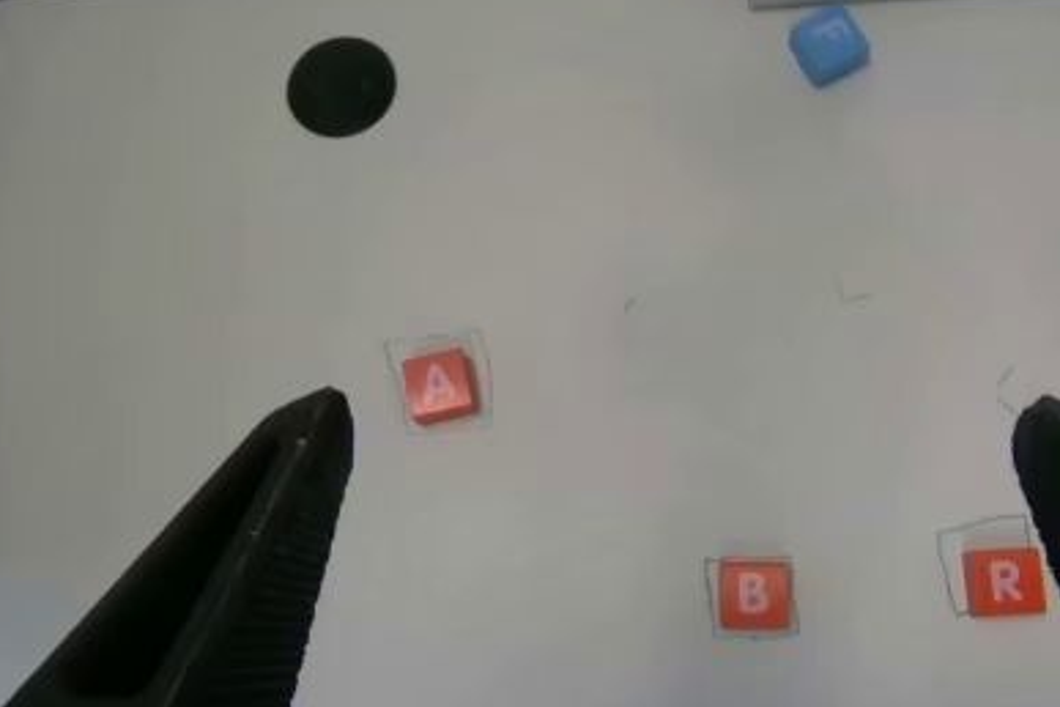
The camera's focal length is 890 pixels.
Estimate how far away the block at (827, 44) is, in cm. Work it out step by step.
Actual size ≈ 3.3 cm
Edges: (797, 60), (859, 29)
Apparent size = √((859 - 797)² + (60 - 29)²) = 69 px
Distance from the camera = focal length × actual size / apparent size = 890 × 3.3 / 69 = 42.6 cm
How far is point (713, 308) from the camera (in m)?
0.436
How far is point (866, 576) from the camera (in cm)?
41.0
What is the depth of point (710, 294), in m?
0.437
